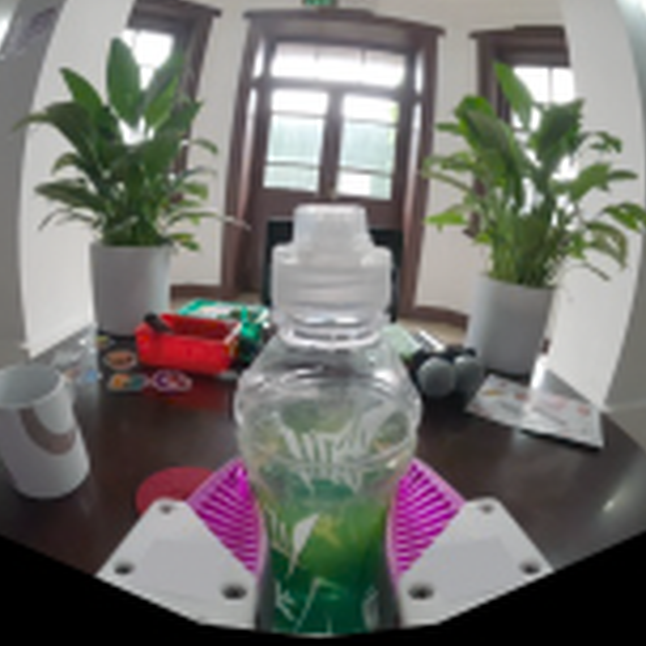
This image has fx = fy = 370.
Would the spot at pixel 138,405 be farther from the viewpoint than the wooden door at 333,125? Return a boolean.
False
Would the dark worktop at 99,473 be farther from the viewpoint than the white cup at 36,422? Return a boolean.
True
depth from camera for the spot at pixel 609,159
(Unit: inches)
Roughly 34.7 inches
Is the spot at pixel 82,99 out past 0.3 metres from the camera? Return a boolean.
True
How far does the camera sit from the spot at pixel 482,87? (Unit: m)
Roughly 2.719 metres
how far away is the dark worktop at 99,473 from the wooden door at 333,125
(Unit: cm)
Roughly 367.1 centimetres
